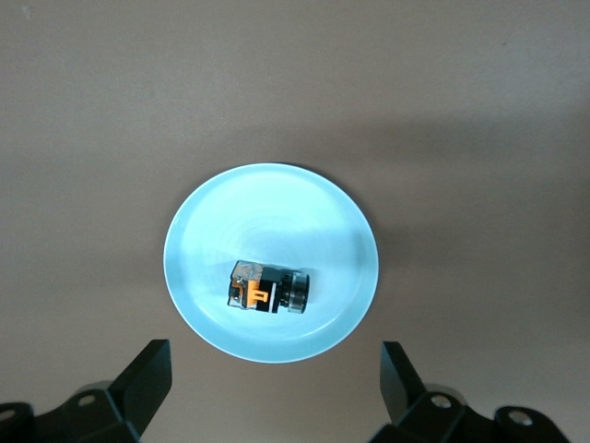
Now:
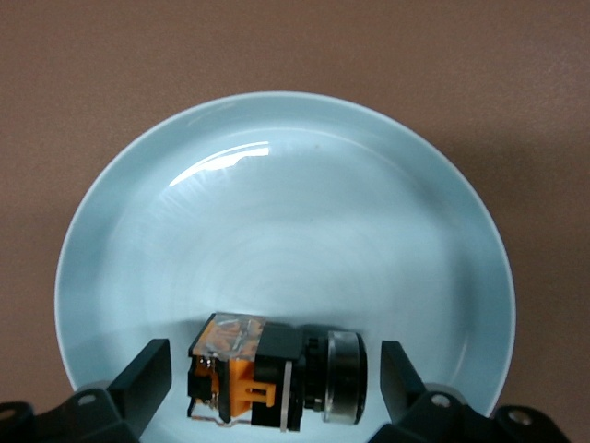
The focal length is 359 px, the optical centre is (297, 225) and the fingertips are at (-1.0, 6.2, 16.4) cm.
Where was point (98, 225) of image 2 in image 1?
[185, 216]
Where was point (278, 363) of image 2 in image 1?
[269, 283]
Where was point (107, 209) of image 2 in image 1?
[190, 209]
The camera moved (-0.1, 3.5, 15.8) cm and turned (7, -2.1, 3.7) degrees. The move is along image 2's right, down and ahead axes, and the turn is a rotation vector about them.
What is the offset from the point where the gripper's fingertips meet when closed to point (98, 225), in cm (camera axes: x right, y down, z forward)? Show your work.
Match in image 1: (185, 216)
Lens distortion: small
With the camera's turn undone = (185, 216) rotated by (-7, 2.1, -3.7) degrees = (200, 267)
Parallax in x = 200 - 98 = 102 px
Pixels from centre = 200 - 297 = -97 px
Depth = (focal length × move right - pixels from centre × move ahead) / parallax = (359 × (-0.1) - (-97) × 15.8) / 102 = (-35.9 - (-1532.6)) / 102 = 1496.7 / 102 = 14.7 cm
Right of the camera = (x - centre x) × depth / focal length = (98 - 297) × 14.7 / 359 = -8.1 cm
Down from the camera = (y - centre y) × depth / focal length = (225 - 225) × 14.7 / 359 = 0.0 cm
From the fingertips = (right, down, depth) - fingertips = (-8.1, 0.0, 14.7) - (-1.0, 6.2, 16.4) = (-7.1, -6.2, -1.7) cm
Is that point where the fingertips would close? no
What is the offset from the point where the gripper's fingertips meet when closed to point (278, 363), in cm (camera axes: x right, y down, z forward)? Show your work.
Match in image 1: (269, 283)
Lens distortion: small
With the camera's turn undone = (269, 283) rotated by (-7, 2.1, -3.7) degrees = (287, 330)
Parallax in y = 330 - 363 = -33 px
Pixels from centre = 330 - 225 = 105 px
Depth = (focal length × move down - pixels from centre × move ahead) / parallax = (359 × 3.5 - 105 × 15.8) / (-33) = (1256.5 - 1659) / (-33) = -402.5 / (-33) = 12.2 cm
Right of the camera = (x - centre x) × depth / focal length = (278 - 297) × 12.2 / 359 = -0.6 cm
Down from the camera = (y - centre y) × depth / focal length = (363 - 225) × 12.2 / 359 = 4.7 cm
From the fingertips = (right, down, depth) - fingertips = (-0.6, 4.7, 12.2) - (-1.0, 6.2, 16.4) = (0.4, -1.5, -4.2) cm
Is that point where the fingertips would close? no
